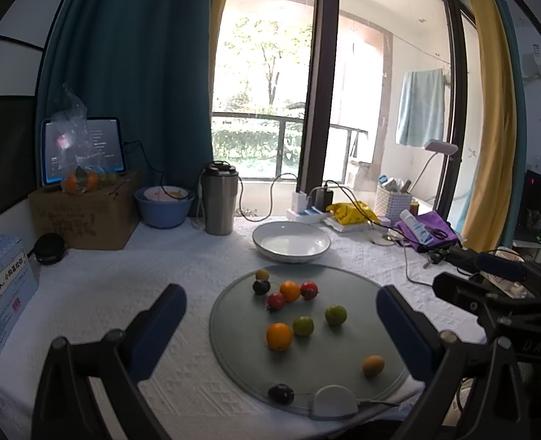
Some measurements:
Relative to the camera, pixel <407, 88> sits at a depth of 55.9 inches.
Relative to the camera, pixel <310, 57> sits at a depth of 25.4 inches.
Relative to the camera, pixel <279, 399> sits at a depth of 7.2 inches.
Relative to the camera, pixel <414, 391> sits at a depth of 7.4 inches.
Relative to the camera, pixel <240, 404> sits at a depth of 7.3 inches.
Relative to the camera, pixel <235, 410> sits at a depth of 7.0 inches.
